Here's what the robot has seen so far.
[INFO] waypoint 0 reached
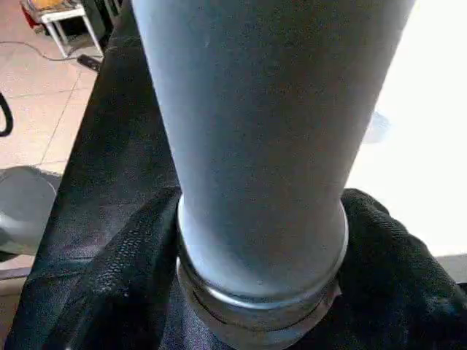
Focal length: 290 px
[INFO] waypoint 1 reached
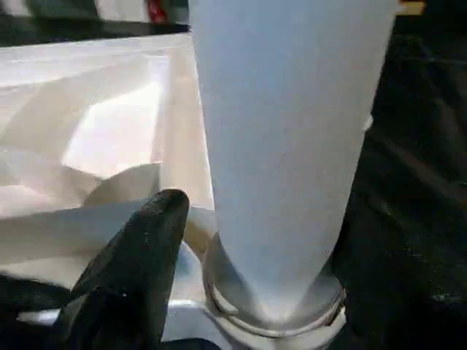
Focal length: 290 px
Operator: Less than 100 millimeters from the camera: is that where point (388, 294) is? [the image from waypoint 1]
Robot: Yes.
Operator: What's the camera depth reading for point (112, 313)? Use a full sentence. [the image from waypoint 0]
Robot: As far as I can tell, point (112, 313) is 59 millimeters from the camera.
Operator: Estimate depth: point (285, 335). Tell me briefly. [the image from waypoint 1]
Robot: From the lens, point (285, 335) is about 92 millimeters away.
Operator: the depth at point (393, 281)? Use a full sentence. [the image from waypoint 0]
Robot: Seen from the camera, point (393, 281) lies at a depth of 67 millimeters.
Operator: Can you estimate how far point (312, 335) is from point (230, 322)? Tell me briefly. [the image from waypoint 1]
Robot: The distance from point (230, 322) to point (312, 335) is 27 millimeters.
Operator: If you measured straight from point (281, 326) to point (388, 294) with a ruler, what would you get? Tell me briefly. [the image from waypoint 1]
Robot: The Euclidean distance from point (281, 326) to point (388, 294) measures 37 millimeters.
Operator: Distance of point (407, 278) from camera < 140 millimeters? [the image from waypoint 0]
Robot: Yes.
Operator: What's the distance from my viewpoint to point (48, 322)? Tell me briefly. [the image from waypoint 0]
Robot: The z-distance from the camera to point (48, 322) is 162 millimeters.
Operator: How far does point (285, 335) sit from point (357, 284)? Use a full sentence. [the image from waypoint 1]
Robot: The actual distance between point (357, 284) and point (285, 335) is close to 32 millimeters.
